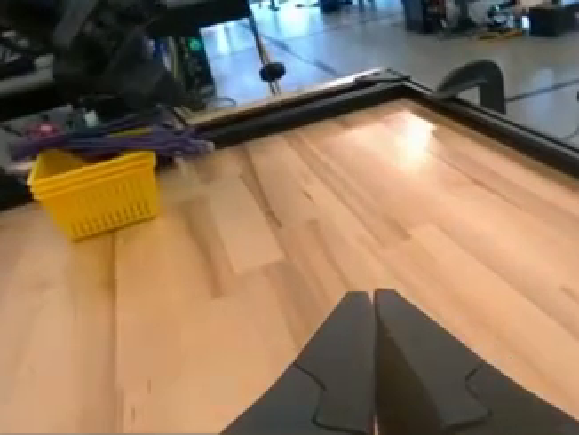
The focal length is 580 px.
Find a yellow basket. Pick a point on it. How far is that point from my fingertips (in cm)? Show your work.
Where the fingertips would meet: pixel (374, 315), depth ≈ 10.9 cm
Yellow basket: pixel (98, 190), depth ≈ 53.6 cm
Ahead = object depth - fingertip depth = 53.6 - 10.9 = 42.7 cm
Right of the fingertips ≈ -21.5 cm
Down from the fingertips ≈ -4.3 cm
Total distance = √(ahead² + right² + down²) = √(42.7² + (-21.5)² + (-4.3)²) = 48.0 cm
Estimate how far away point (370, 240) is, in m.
0.458
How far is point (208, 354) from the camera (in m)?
0.369
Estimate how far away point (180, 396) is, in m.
0.338
